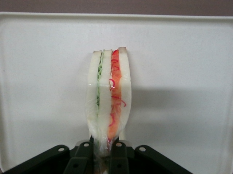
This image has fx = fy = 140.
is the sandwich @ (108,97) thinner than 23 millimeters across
no
